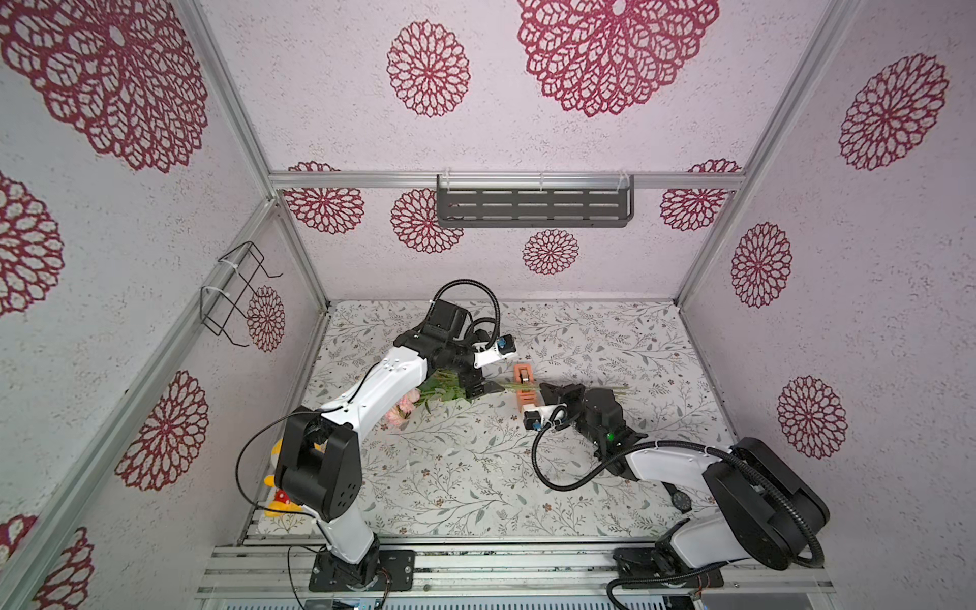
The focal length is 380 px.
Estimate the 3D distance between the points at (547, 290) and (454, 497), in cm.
71.7
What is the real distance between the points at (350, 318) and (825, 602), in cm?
131.1
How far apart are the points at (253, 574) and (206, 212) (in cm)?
73.5
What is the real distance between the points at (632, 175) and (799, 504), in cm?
76.4
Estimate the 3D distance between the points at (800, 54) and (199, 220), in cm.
124.3
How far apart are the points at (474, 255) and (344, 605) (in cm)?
90.9
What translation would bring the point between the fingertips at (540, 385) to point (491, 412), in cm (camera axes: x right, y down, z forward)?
-11.3, 8.3, 9.9
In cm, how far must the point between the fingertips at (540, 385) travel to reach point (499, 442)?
18.1
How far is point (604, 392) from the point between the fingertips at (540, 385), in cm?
20.2
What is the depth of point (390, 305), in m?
1.231
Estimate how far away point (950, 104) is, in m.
0.557
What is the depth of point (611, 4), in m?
0.703
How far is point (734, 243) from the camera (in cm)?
103.4
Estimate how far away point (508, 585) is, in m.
0.748
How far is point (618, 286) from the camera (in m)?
1.255
